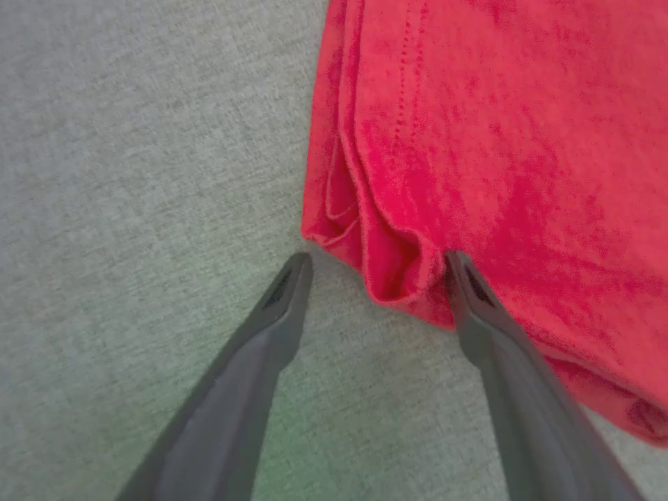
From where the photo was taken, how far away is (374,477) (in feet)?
0.306

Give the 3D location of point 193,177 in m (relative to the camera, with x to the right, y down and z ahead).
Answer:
(-0.039, -0.021, 0.099)

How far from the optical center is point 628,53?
93 millimetres

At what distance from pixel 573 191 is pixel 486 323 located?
53 millimetres

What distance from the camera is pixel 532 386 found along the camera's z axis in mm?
59

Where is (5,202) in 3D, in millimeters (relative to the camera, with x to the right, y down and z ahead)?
(-96, -14, 104)

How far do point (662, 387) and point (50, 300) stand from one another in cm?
17.9

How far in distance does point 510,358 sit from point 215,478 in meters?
0.056

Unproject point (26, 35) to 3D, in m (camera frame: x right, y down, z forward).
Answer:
(-0.097, -0.067, 0.108)

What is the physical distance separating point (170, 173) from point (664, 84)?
6.06 inches

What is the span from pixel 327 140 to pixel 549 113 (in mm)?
68

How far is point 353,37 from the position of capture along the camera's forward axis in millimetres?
95

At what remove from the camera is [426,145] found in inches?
3.77

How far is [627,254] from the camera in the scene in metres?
0.090

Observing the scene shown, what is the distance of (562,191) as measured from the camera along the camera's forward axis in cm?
9.2

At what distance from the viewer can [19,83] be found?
10.6 cm

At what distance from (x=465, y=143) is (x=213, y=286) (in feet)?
0.271

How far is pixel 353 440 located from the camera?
0.094 meters
